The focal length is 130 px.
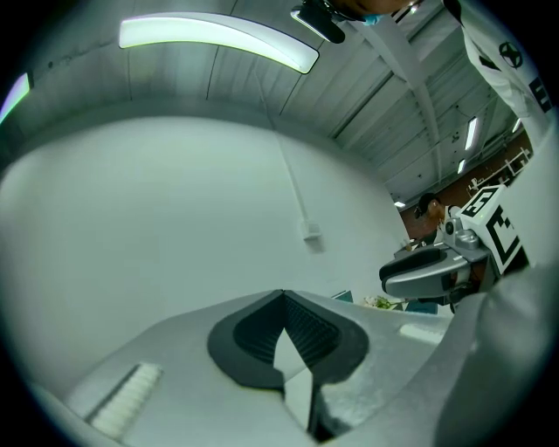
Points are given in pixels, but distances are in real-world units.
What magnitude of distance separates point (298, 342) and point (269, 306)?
0.120 ft

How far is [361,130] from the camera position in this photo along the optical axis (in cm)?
120.0

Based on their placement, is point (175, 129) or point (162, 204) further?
point (175, 129)

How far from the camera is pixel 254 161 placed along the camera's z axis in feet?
2.248

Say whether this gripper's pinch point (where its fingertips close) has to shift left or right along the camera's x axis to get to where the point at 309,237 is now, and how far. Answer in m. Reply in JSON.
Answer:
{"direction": "right", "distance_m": 0.121}

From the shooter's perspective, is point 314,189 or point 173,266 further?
point 314,189

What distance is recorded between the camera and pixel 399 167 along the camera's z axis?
2.104 metres

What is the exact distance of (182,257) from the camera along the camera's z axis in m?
0.368

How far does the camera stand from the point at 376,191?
1.464 meters

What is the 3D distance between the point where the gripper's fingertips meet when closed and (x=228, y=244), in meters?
0.400

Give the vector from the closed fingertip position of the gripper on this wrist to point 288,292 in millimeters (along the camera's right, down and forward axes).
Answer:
(-2, 3, -10)

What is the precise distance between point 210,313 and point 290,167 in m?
0.858

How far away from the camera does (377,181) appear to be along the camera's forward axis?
68.42 inches

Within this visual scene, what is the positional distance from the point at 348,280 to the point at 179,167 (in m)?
1.007

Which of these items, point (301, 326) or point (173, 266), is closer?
point (301, 326)

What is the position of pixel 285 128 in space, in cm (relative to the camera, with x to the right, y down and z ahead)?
(3.2, -85.4, 103.1)

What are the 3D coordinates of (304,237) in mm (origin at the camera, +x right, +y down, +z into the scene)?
(107, 62, 607)

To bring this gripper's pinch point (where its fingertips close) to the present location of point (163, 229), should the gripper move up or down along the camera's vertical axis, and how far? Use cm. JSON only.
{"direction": "up", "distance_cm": 3.5}

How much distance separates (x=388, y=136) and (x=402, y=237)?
157.8cm

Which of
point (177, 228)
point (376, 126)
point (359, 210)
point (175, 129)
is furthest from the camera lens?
point (376, 126)

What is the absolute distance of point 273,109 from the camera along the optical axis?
1.060 metres

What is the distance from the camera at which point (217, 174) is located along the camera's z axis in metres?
0.553

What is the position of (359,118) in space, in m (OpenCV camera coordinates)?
(0.915, -1.244, 1.167)

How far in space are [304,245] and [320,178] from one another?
568 mm

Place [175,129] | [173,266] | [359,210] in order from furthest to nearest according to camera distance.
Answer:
[359,210] → [175,129] → [173,266]

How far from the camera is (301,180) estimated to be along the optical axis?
2.617ft

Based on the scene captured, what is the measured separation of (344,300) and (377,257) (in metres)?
0.595
